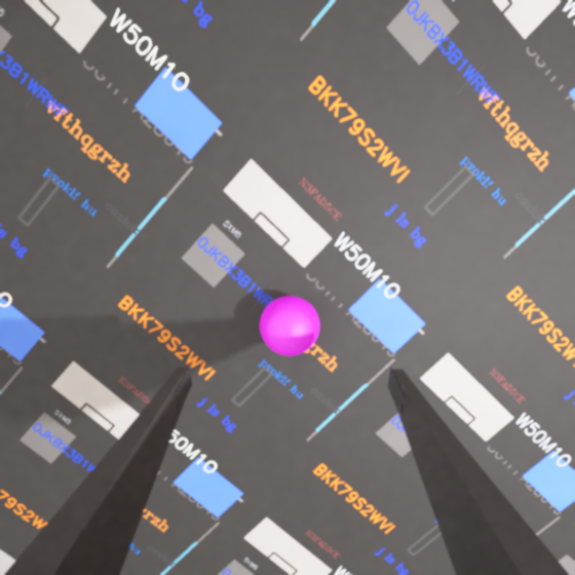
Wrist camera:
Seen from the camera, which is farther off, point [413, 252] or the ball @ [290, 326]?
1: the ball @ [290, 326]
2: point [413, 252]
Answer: 2
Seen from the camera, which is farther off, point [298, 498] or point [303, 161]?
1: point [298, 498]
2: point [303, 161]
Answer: 1
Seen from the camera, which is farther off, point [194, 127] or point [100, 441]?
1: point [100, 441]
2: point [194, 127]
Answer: 1
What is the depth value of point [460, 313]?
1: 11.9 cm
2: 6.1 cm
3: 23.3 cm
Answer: 3
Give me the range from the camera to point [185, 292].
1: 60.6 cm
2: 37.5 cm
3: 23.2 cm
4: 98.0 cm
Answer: 3
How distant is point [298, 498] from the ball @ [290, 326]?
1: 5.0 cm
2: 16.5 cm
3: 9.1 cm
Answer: 2
